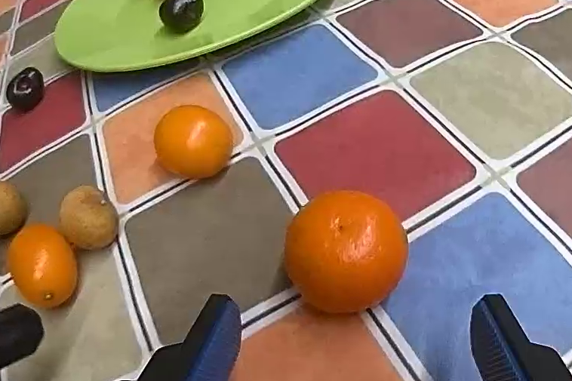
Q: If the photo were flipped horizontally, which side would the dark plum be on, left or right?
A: right
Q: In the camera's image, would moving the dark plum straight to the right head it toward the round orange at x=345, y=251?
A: yes
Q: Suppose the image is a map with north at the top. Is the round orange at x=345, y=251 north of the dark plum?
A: no
